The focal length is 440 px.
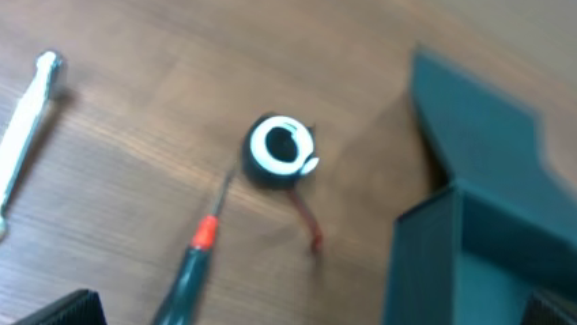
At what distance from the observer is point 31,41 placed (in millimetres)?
334

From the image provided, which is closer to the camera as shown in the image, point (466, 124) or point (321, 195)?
point (321, 195)

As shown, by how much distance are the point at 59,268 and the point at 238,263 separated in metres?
0.111

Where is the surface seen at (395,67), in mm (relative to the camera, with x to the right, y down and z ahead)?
(119, -106, 482)

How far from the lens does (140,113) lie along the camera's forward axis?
341 mm

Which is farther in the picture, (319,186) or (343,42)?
(343,42)

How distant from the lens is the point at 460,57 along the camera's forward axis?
0.541 m

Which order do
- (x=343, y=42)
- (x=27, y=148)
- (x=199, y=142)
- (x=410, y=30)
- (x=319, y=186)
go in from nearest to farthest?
1. (x=27, y=148)
2. (x=199, y=142)
3. (x=319, y=186)
4. (x=343, y=42)
5. (x=410, y=30)

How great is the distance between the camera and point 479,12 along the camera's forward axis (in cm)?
56.8

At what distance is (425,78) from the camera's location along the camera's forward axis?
49.4 centimetres

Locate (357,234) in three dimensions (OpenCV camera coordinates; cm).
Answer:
(5.7, 6.0, 36.5)

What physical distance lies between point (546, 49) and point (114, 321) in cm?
60.8

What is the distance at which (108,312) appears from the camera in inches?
10.76

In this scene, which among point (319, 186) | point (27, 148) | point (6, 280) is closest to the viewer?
point (6, 280)

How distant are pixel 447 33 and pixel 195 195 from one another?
40.2 centimetres

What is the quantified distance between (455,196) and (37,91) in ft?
0.980

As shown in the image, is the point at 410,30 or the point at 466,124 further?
the point at 410,30

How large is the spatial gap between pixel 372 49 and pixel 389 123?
9.5cm

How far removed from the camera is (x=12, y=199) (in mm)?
282

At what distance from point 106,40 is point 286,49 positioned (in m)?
0.160

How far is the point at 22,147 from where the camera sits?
291 mm

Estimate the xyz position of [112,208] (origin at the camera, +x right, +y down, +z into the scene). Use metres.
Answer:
(-0.116, 0.031, 0.301)

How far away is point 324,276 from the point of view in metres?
0.337
